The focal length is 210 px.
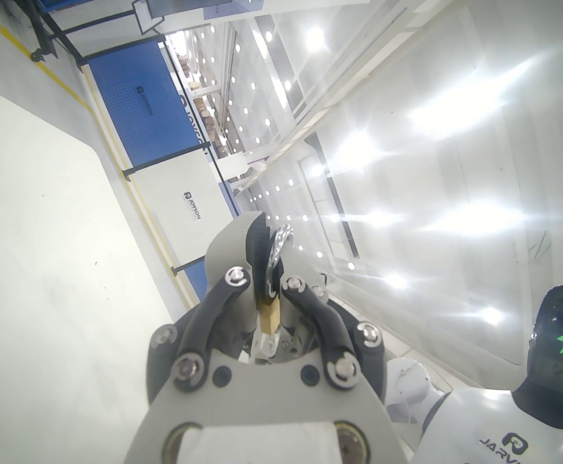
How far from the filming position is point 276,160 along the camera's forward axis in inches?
275.09

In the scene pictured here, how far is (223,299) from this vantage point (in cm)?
8.1

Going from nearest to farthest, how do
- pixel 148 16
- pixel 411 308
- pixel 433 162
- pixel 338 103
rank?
pixel 148 16 → pixel 433 162 → pixel 338 103 → pixel 411 308

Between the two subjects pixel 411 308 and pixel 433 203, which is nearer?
pixel 433 203

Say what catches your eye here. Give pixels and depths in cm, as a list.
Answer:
- silver shackle [280, 240]: 11.9 cm

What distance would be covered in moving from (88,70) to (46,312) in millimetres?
3659

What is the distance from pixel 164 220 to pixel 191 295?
1114 millimetres

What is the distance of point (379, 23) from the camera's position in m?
3.118

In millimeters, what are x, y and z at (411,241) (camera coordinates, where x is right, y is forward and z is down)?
(3010, 4486, 204)

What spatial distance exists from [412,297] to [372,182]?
2.954 m

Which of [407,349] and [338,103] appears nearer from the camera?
[338,103]

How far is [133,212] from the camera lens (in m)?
2.606

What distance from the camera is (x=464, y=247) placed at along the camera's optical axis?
3724 mm

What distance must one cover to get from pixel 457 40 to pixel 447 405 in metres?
4.566

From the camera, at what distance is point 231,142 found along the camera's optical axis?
709.4cm

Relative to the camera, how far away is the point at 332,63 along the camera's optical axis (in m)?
4.025

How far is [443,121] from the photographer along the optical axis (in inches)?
129.49

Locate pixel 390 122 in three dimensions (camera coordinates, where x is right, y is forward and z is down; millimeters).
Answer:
(2246, 3931, -2100)
